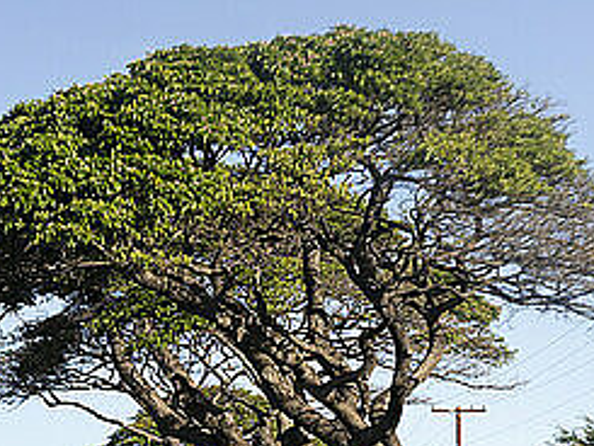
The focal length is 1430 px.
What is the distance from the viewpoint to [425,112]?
2633cm

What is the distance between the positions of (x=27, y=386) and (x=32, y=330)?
5.29m

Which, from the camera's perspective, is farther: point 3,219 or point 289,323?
point 289,323

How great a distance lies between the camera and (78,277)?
96.4 feet

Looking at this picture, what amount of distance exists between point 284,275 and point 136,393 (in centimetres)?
968

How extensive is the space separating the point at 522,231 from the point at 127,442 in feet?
125

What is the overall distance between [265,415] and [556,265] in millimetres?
21443

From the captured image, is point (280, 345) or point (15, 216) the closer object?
point (15, 216)

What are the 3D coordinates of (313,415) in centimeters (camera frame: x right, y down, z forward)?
(35, 400, 2965)

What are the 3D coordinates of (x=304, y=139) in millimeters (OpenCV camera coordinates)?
(126, -1543, 26527)

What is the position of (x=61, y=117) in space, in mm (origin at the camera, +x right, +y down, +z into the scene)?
(-4370, -1968, 26357)

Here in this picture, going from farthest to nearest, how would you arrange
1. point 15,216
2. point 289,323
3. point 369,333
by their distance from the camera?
1. point 289,323
2. point 369,333
3. point 15,216

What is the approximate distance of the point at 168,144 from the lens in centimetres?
2626

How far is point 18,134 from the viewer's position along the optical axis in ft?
87.0

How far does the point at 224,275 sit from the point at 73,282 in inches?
139

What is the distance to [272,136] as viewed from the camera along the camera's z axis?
26.5 m

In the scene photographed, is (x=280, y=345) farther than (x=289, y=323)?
No

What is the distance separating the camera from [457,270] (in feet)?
91.3

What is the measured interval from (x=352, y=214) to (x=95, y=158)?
5087mm

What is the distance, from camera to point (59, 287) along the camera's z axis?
3000 centimetres

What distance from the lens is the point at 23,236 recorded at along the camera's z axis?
25754mm

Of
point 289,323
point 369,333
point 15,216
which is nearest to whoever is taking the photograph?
point 15,216

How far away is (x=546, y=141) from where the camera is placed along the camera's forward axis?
26973 mm
